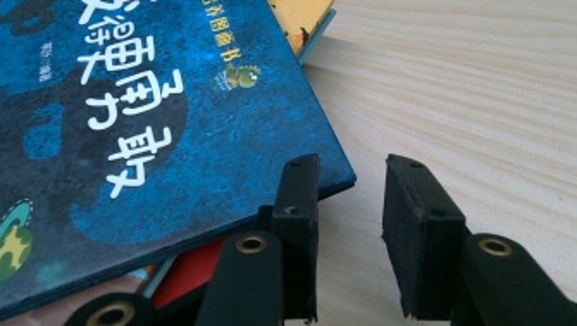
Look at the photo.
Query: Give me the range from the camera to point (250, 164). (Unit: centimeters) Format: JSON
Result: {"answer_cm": 10.8}
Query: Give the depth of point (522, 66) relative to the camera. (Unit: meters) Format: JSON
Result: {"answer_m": 0.172}
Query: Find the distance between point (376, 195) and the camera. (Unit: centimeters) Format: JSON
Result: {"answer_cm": 14.7}
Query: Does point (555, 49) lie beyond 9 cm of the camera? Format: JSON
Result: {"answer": true}
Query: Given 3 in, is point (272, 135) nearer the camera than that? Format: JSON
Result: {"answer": false}
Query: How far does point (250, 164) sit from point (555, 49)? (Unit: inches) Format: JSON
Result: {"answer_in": 6.6}
